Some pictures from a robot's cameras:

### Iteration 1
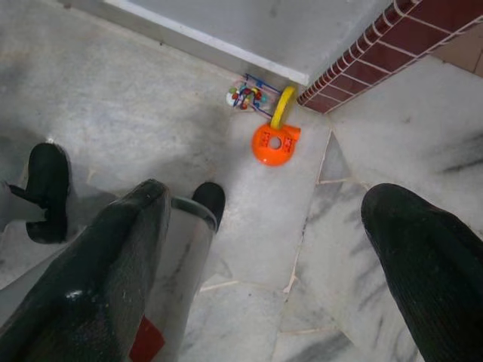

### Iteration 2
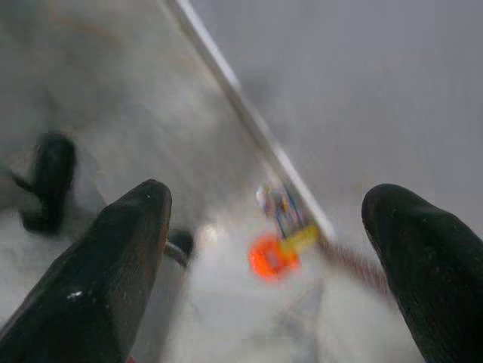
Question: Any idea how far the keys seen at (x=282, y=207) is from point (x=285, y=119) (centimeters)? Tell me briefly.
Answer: Straight line: 22.2cm.

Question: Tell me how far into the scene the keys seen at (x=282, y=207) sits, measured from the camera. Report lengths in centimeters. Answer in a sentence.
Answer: Its depth is about 63.7cm.

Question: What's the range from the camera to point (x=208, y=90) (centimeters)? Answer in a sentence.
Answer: Its depth is about 63.7cm.

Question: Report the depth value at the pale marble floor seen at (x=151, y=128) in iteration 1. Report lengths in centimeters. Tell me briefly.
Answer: About 62.7cm.

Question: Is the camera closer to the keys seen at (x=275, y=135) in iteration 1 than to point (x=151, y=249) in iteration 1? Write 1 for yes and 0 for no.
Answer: 0

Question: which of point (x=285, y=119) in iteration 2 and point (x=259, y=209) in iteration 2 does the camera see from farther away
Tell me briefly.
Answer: Point (x=259, y=209) in iteration 2.

